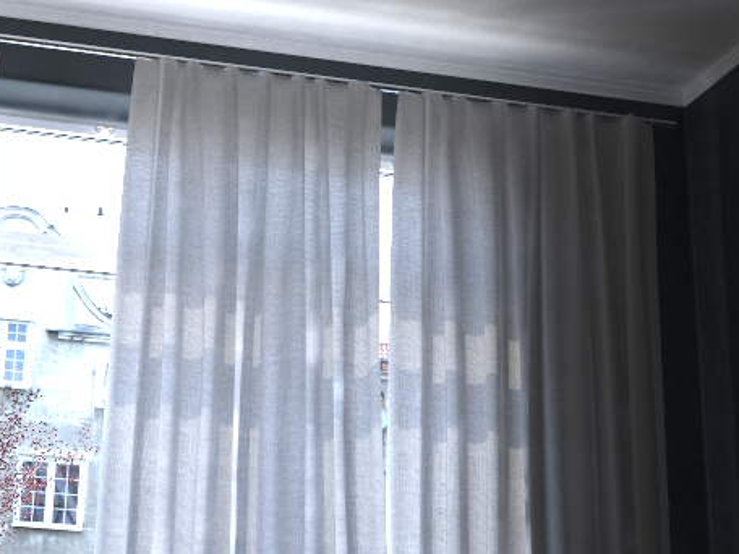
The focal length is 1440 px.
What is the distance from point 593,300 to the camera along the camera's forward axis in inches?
191

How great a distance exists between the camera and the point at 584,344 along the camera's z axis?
15.6ft

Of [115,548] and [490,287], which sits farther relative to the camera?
[490,287]

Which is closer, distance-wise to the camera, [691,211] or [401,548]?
[401,548]

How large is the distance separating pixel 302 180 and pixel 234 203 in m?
0.24

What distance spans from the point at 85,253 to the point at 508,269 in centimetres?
140

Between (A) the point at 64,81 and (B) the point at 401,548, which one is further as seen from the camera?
(A) the point at 64,81

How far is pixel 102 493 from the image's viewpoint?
4.20 metres

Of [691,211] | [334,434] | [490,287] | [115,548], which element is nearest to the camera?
[115,548]

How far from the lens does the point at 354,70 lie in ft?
16.6

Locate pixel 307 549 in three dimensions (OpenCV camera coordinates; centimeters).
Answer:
(-19, 82, 430)

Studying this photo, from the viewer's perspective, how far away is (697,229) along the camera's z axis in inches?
206

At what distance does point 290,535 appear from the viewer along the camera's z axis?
4265mm

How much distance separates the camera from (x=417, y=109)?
4871 millimetres

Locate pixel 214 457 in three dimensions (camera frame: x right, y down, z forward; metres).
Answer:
(-0.46, 0.54, 4.29)

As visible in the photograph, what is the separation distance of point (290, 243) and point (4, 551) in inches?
52.2

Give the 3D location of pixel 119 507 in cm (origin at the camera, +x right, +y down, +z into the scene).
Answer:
(-74, 68, 418)

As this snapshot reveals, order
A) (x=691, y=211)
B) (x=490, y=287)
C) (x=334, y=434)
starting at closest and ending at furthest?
1. (x=334, y=434)
2. (x=490, y=287)
3. (x=691, y=211)

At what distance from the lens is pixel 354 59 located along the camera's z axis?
16.5 ft

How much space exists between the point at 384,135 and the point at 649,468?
1447 millimetres

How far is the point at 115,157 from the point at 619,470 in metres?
1.97

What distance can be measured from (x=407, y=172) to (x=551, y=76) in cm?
79

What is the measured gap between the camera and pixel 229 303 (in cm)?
443
